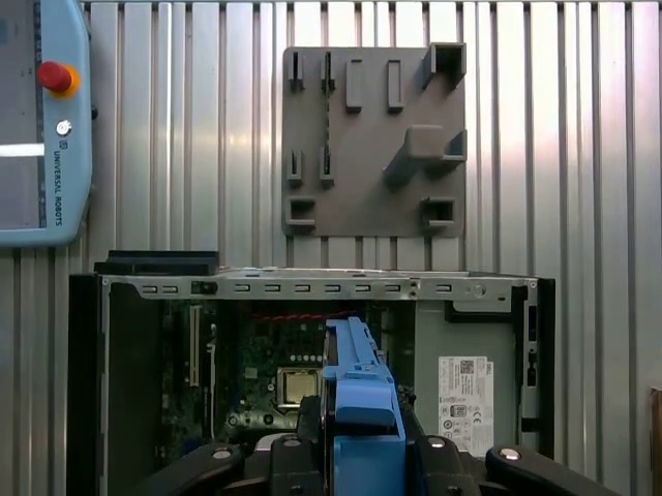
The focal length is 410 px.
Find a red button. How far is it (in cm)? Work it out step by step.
Location: (54, 76)
Edges: (48, 89), (60, 64)
Span in pixels = √((60 − 48)² + (89 − 64)²) = 28 px
Real span ≈ 2.8 cm
Depth = focal length × real span ÷ span in pixels = 410 × 2.8 ÷ 28 = 41.0 cm
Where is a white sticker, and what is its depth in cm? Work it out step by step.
Location: (465, 376)
Edges: (439, 407), (492, 407)
Span in pixels = 492 − 439 = 53 px
Real span ≈ 4.1 cm
Depth = focal length × real span ÷ span in pixels = 410 × 4.1 ÷ 53 = 31.7 cm
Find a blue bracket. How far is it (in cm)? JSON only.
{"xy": [368, 455], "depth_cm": 11.8}
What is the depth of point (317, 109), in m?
0.46
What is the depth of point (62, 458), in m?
0.47
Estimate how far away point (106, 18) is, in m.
0.47
